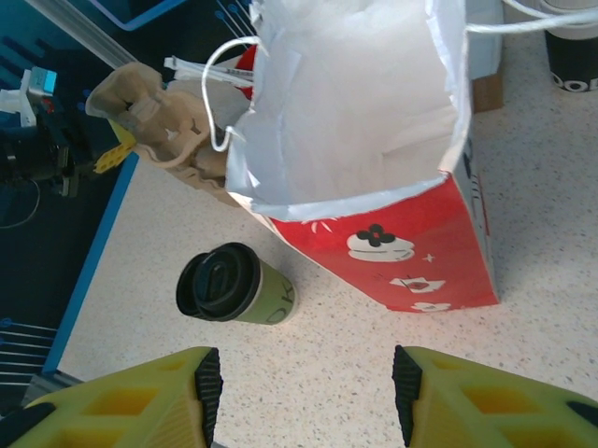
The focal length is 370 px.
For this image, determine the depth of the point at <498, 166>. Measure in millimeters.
402

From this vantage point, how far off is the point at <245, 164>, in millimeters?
231

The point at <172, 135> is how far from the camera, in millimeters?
492

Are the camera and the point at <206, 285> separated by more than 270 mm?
yes

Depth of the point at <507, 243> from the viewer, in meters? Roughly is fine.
0.37

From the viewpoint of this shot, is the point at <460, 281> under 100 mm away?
no

